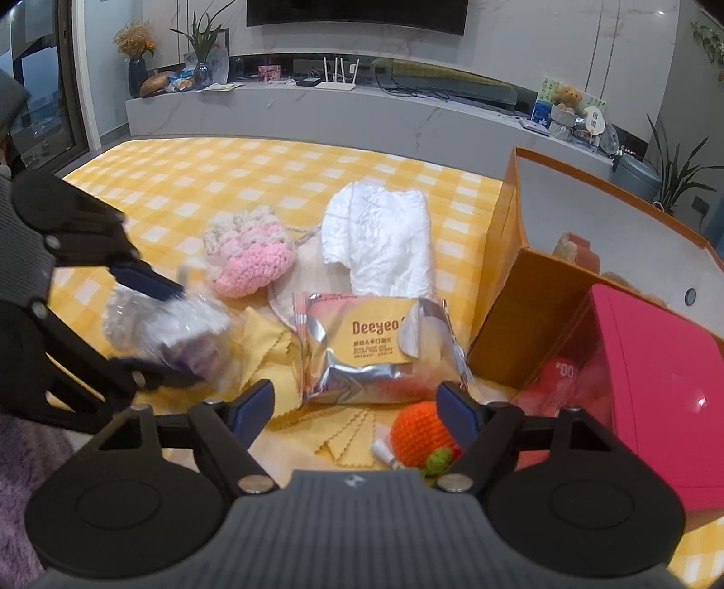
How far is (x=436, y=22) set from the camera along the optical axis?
117.6cm

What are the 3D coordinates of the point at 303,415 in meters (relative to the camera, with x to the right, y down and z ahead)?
(-0.036, 0.071, 0.210)

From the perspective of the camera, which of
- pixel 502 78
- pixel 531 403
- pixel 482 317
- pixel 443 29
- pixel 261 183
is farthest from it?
pixel 502 78

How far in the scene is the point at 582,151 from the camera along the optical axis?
1.25m

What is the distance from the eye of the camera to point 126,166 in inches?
19.34

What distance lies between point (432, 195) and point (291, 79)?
173.9cm

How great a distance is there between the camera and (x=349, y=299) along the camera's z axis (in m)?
0.23

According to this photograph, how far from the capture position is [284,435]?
19.9 centimetres

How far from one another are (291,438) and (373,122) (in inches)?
65.37

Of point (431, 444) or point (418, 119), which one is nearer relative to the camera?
point (431, 444)

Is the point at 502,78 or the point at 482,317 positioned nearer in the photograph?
the point at 482,317

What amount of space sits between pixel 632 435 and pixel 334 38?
6.722 feet

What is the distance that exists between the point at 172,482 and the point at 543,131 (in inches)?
72.64

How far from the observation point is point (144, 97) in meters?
1.69

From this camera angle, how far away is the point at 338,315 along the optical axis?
0.23 meters

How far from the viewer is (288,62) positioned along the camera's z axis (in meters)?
1.61

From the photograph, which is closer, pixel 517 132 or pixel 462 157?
pixel 517 132

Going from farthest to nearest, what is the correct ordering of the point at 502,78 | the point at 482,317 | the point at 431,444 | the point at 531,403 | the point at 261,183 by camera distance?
the point at 502,78, the point at 261,183, the point at 482,317, the point at 531,403, the point at 431,444

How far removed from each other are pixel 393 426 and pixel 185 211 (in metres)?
0.35

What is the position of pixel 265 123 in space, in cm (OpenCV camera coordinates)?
(-53.0, -103.2, 166.8)

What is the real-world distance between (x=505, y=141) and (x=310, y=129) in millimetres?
1007

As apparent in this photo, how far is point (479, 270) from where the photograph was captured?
333mm

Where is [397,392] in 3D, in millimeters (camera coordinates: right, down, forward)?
(25, 55, 211)
